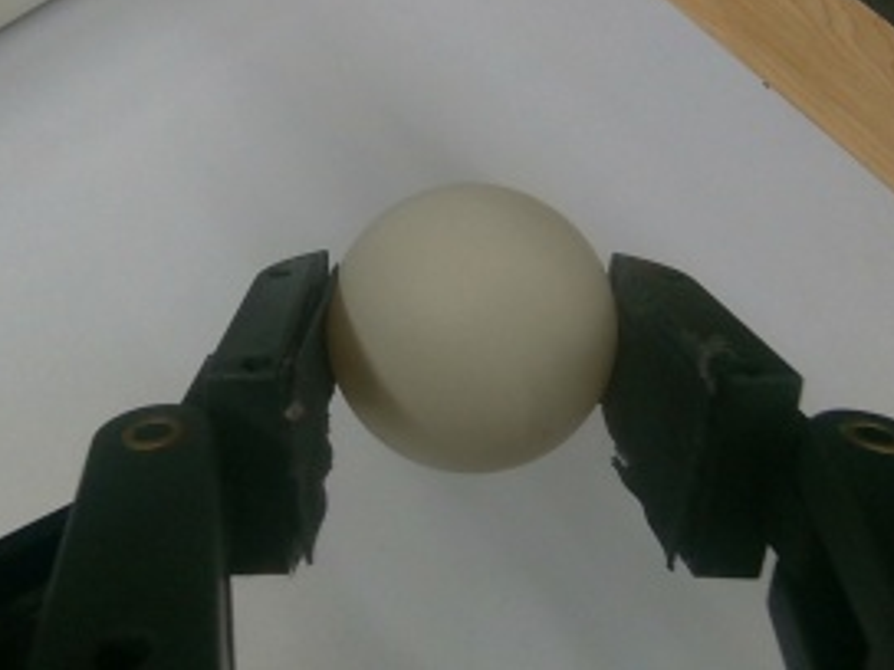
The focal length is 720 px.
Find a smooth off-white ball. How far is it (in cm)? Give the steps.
Location: (471, 307)
Opposite edges: (327, 328), (612, 328)
Size in pixels = 612 - 327 = 285 px
Physical size ≈ 3.8 cm
Depth = focal length · physical size / size in pixels = 720 · 3.8 / 285 = 9.6 cm
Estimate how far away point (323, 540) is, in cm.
22.5
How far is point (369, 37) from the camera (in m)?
0.291
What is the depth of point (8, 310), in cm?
24.2
